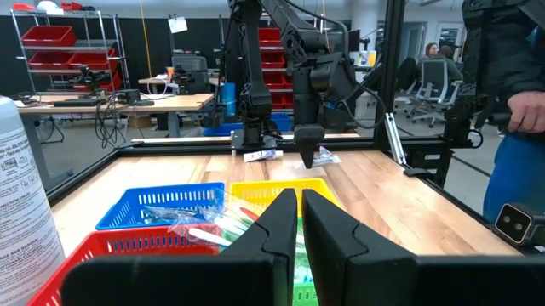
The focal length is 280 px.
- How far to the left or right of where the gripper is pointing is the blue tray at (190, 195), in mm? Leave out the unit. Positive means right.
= -142
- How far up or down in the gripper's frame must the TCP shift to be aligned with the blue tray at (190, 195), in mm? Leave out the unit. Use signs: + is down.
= 148
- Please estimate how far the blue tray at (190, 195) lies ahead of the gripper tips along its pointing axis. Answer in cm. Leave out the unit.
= 28.2
